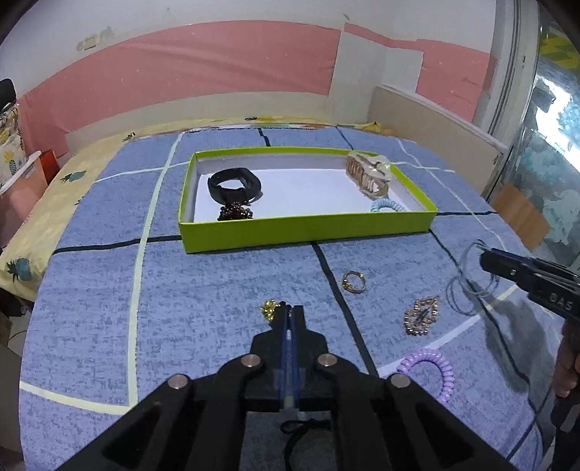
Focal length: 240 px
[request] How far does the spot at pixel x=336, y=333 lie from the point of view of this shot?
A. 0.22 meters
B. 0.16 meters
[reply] B
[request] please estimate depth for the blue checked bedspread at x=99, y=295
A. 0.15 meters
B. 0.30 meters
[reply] A
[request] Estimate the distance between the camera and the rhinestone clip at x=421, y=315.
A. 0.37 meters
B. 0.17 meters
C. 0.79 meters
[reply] B
